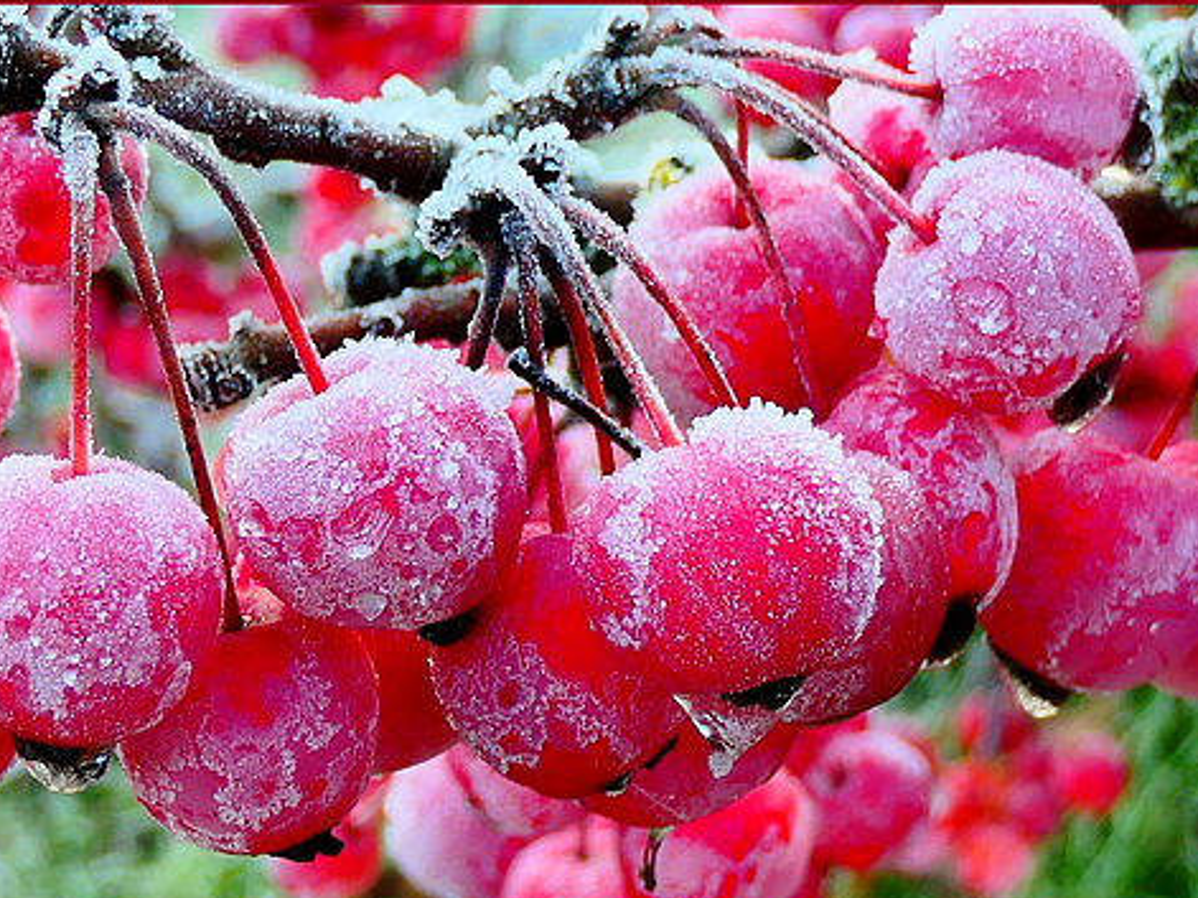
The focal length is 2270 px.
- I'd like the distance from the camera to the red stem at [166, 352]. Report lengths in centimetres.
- approximately 18.5 cm
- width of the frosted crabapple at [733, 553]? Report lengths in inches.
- approximately 0.9 in
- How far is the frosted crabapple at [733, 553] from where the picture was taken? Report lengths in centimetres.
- approximately 17.4 cm
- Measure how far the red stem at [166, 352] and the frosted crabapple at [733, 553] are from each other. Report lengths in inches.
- approximately 1.9 in
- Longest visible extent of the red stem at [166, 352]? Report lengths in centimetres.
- approximately 4.1 cm
